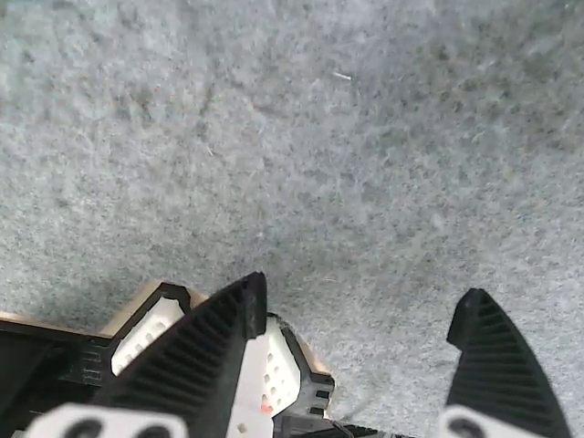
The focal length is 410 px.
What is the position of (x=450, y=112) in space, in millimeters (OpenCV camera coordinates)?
(63, -45, 174)

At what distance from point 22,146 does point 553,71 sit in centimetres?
23.2

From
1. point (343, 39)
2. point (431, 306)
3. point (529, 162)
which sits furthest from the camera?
point (431, 306)

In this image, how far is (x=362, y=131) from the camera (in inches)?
7.02

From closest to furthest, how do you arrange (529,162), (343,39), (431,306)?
(343,39), (529,162), (431,306)

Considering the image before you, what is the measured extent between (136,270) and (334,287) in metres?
0.108

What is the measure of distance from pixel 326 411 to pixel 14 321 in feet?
0.669

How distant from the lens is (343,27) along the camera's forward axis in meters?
0.160

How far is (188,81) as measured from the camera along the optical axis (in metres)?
0.172

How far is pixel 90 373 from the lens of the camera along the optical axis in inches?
10.57

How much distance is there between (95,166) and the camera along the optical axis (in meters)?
0.193

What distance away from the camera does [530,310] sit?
0.228m

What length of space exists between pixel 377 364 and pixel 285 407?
0.062m

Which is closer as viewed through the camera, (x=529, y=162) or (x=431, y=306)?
(x=529, y=162)

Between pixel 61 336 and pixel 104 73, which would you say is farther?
pixel 61 336

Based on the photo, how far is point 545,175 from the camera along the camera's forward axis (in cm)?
18.8

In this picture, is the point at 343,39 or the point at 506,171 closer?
the point at 343,39

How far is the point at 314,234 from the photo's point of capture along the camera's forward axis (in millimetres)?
205

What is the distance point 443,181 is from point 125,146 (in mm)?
146

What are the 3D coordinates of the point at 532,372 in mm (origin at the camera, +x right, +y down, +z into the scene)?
(47, 31, 84)

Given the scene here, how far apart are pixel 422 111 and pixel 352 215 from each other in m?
0.057

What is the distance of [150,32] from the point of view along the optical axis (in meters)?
0.163

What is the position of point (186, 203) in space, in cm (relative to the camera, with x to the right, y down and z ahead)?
(-5.6, -0.8, 20.1)
